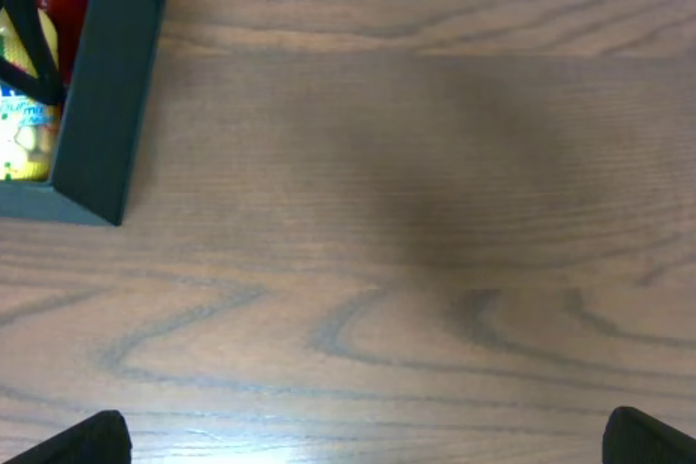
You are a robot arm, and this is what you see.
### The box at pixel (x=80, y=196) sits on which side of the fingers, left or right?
left

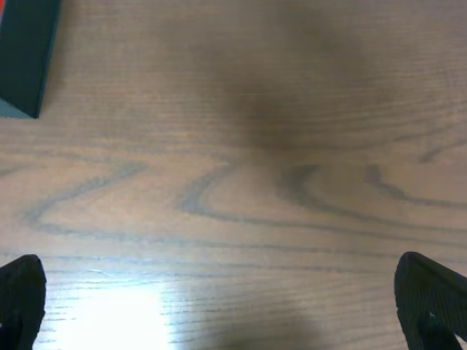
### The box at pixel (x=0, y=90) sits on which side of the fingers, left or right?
left

